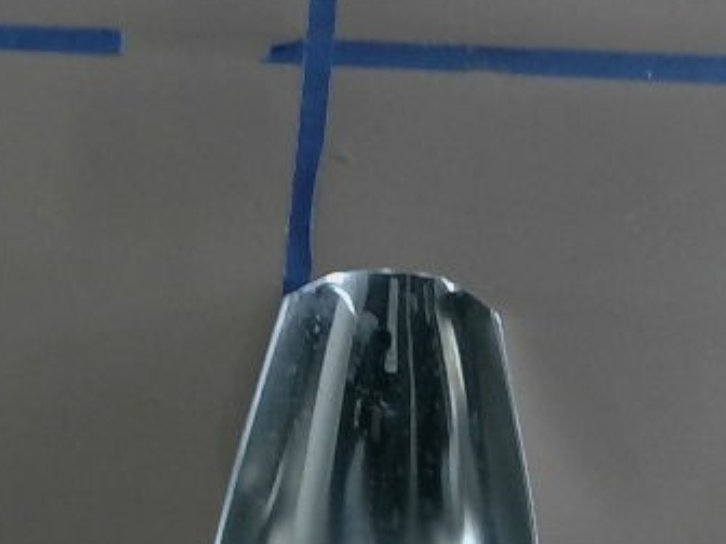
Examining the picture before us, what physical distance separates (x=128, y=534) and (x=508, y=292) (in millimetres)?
156

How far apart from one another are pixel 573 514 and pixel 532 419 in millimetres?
34

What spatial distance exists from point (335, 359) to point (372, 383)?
1.4 centimetres

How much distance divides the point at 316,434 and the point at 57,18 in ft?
0.586

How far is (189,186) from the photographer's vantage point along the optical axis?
35.2 cm

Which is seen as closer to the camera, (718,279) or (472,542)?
(472,542)

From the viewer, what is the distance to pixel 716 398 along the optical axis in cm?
33.8

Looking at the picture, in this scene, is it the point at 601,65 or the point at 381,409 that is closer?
the point at 381,409

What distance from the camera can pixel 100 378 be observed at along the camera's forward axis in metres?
0.352

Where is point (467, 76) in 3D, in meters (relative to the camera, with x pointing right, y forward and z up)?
(0.036, 0.347, 0.068)

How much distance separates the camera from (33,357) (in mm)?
354

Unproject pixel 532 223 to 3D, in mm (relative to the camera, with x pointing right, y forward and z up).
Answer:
(58, 343, 17)

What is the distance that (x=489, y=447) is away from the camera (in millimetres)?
326

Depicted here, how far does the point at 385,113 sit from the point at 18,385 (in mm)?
163

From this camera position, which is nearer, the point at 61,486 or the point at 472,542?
the point at 472,542

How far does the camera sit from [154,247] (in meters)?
0.352

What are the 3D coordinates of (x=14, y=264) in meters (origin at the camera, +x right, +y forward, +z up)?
(-0.126, 0.356, 0.003)

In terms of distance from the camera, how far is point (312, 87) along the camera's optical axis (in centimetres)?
35.0

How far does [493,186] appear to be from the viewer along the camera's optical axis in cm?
34.5

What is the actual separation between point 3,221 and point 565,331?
20.2cm

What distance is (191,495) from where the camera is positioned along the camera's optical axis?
34.9cm
